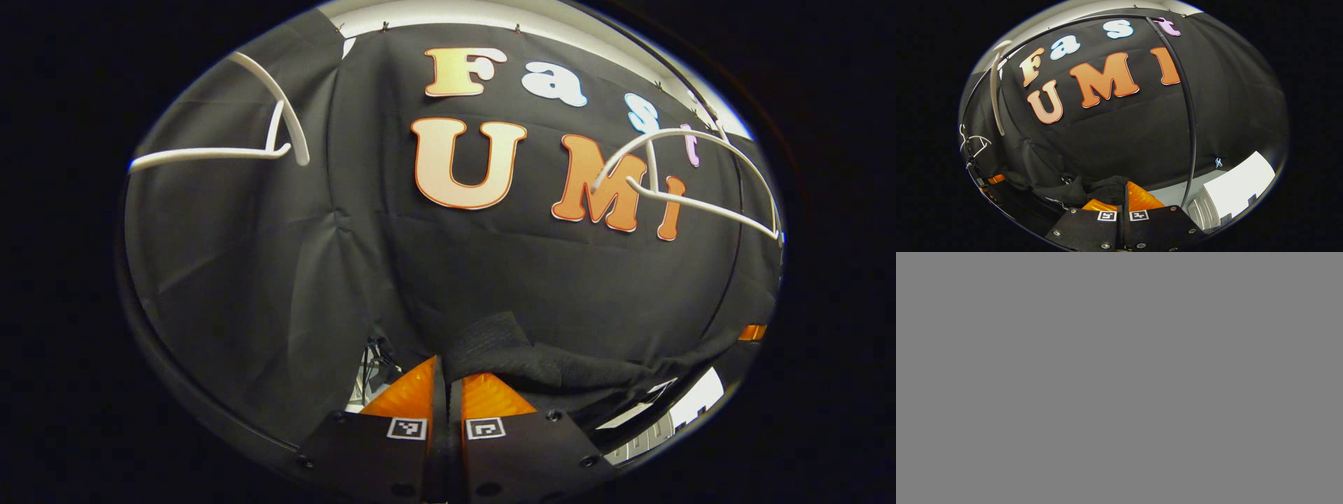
i need the depth for the black rail seen at x=1191, y=115
(1) 0.240 m (2) 0.612 m (3) 0.976 m (4) 0.383 m
1
How far is the surface at x=1194, y=179 from me, looking through this camera?
(1) 0.503 m (2) 1.000 m (3) 1.988 m
2
please estimate depth for the surface at x=1196, y=131
(1) 0.543 m (2) 0.800 m
2
When you look at this picture and think about how far things are from the camera, which would you say is nearer, the surface at x=1097, y=55 or the surface at x=1139, y=177?
(1) the surface at x=1097, y=55 (2) the surface at x=1139, y=177
1
From where this photo was taken, how far away is the surface at x=1128, y=117?
(1) 0.748 m (2) 1.067 m (3) 0.524 m
1
Please compute the straight-line distance between the surface at x=1098, y=91 and the black rail seen at x=1191, y=115.
(1) 0.587 m (2) 1.152 m
1
